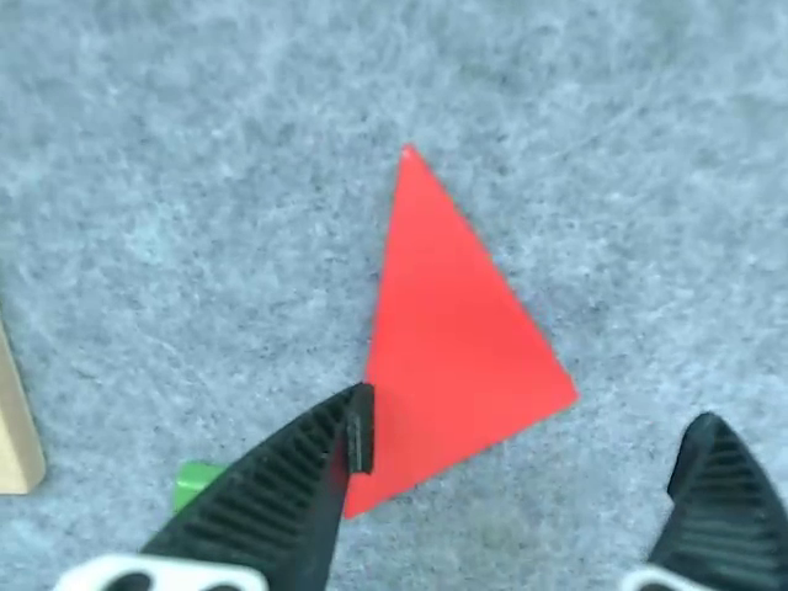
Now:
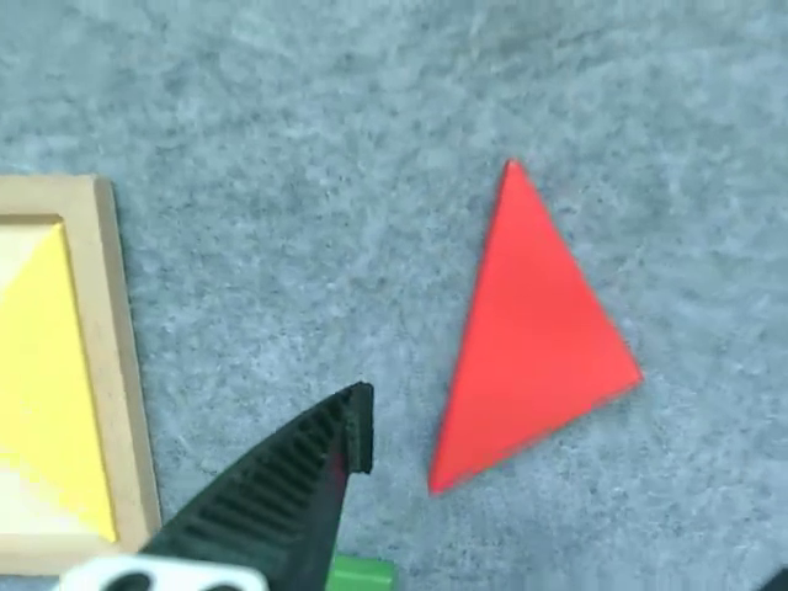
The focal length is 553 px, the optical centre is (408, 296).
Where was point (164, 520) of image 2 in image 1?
[38, 431]
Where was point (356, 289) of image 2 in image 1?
[254, 141]
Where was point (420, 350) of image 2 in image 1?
[344, 228]
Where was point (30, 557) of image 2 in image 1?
out of view
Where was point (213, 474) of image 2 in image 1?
[89, 379]
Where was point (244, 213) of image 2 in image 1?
[92, 23]
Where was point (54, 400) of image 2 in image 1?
out of view
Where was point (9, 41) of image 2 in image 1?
out of view
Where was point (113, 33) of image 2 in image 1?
out of view
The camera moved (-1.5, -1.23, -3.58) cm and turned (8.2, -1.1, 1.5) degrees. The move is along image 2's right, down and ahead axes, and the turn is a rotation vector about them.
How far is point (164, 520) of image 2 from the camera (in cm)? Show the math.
Same point in image 1: (38, 431)
Lens distortion: small
With the camera's turn undone = (38, 431) rotated by (-8.2, 1.1, -1.5) degrees = (41, 526)
Parallax in x = 41 - 164 = -123 px
Pixels from centre = 41 - 408 = -367 px
Depth = (focal length × move right - pixels from centre × move ahead) / parallax = (553 × (-1.5) - (-367) × (-3.58)) / (-123) = (-829.5 - 1313.86) / (-123) = -2143.36 / (-123) = 17.4 cm
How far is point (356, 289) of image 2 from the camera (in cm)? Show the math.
Same point in image 1: (254, 141)
Lens distortion: small
With the camera's turn undone = (254, 141) rotated by (-8.2, 1.1, -1.5) degrees = (267, 228)
Parallax in x = 267 - 356 = -89 px
Pixels from centre = 267 - 408 = -141 px
Depth = (focal length × move right - pixels from centre × move ahead) / parallax = (553 × (-1.5) - (-141) × (-3.58)) / (-89) = (-829.5 - 504.78) / (-89) = -1334.28 / (-89) = 15.0 cm
